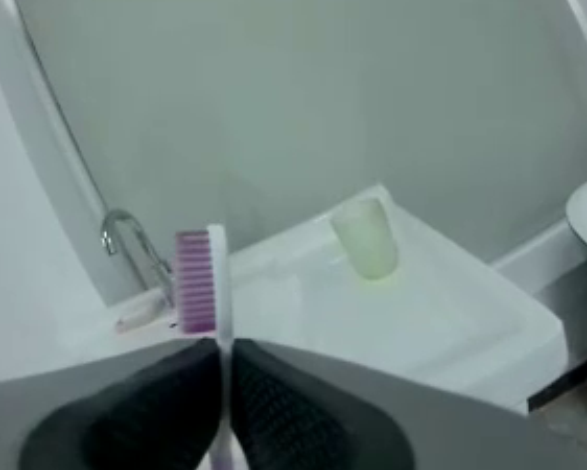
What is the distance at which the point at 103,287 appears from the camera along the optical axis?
78.8 cm

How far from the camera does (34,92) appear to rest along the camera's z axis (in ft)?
2.309

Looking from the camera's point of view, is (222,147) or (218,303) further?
(222,147)

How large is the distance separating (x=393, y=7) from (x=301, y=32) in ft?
0.807

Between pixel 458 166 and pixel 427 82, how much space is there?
0.227m

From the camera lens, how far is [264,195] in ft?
2.685

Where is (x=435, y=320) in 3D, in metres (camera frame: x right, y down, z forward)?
(0.147, 0.089, 0.324)

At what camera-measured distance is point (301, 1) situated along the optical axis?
669 mm

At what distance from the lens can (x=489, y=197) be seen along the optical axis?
813 mm

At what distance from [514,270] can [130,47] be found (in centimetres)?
124.8

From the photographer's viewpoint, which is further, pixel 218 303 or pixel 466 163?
pixel 466 163

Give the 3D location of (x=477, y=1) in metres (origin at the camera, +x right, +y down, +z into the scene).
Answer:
(0.512, -0.577, 0.656)

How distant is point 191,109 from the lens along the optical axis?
0.754 meters

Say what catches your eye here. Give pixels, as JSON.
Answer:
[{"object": "purple toothbrush", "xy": [199, 274]}]

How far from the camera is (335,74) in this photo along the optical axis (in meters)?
0.726

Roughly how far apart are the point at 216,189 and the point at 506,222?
806 millimetres

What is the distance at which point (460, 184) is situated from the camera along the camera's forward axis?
0.803 meters
